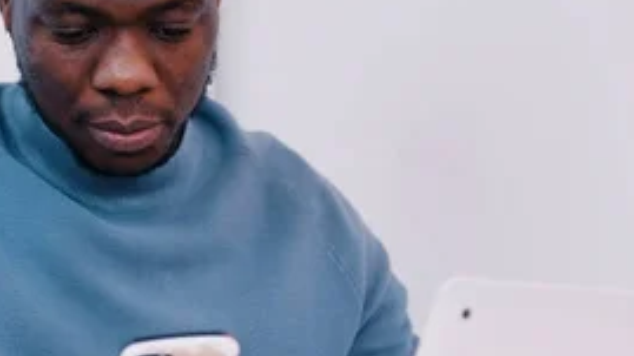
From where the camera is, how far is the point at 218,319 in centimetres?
162

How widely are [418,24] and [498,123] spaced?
189mm

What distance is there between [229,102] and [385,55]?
26 centimetres

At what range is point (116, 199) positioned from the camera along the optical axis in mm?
1604

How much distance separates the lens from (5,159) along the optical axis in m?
1.57

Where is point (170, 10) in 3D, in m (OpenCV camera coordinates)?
(-0.13, -0.15, 1.50)

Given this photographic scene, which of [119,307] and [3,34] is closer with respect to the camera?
[119,307]

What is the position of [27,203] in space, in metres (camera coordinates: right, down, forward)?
(-0.28, 0.03, 1.56)

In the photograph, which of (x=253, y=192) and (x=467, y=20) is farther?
(x=467, y=20)

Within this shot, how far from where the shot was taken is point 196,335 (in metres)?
1.01

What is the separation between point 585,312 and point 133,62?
54cm

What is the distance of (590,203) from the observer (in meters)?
2.17

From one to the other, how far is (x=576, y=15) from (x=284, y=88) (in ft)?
1.46

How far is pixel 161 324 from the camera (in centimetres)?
157

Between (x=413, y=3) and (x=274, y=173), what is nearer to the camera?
(x=274, y=173)

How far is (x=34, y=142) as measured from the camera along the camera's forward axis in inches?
62.8

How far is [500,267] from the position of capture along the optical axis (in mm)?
2219

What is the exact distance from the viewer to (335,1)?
2.38 meters

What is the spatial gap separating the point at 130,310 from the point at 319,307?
239 millimetres

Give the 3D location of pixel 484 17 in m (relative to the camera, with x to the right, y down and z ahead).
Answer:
(0.23, -0.22, 2.26)

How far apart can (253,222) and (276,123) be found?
699 millimetres
